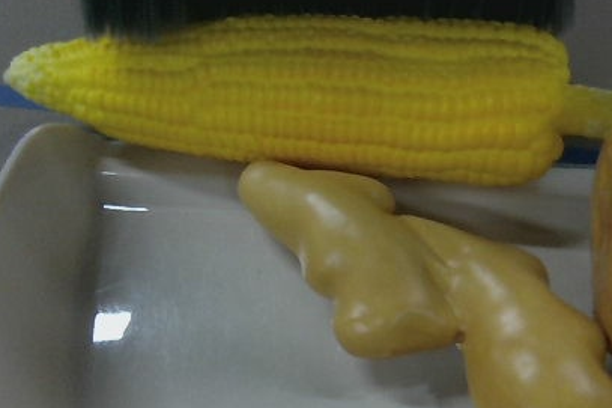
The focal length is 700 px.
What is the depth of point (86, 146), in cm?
22.9
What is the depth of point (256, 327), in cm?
21.5
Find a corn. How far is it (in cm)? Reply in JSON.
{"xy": [393, 97], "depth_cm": 20.1}
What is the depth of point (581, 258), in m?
0.23
